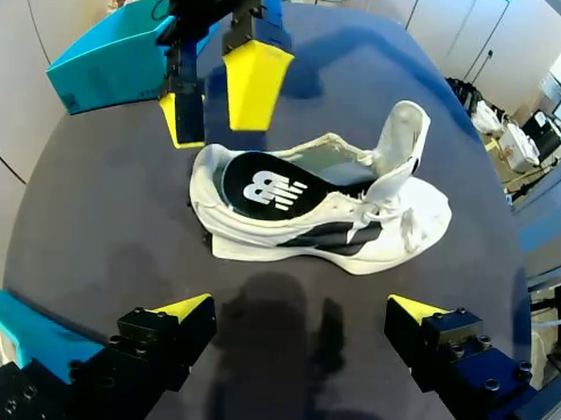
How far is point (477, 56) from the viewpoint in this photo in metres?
1.34

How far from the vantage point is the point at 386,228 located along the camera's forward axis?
21.6 centimetres

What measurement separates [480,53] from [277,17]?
260.0 centimetres

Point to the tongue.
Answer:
(406,134)

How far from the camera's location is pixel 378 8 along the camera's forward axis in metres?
1.37

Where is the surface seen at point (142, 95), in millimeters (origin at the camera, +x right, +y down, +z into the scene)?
(-265, -212, 364)

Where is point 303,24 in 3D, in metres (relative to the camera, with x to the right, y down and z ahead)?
(0.053, -0.541, 0.551)

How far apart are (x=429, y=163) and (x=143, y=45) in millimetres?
501

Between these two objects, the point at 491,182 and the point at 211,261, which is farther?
the point at 491,182

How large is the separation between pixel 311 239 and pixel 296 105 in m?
0.26

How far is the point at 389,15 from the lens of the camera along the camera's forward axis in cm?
139.2

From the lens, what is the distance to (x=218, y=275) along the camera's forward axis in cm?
25.1

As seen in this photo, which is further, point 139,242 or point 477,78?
point 477,78

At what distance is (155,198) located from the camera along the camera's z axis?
11.33 inches

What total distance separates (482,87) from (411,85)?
2.33 meters

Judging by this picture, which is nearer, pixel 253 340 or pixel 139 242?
pixel 253 340

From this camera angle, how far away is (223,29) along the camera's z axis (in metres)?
0.52

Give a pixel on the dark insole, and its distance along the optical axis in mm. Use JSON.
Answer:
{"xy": [264, 188], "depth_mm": 209}

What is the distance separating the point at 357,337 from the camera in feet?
0.74
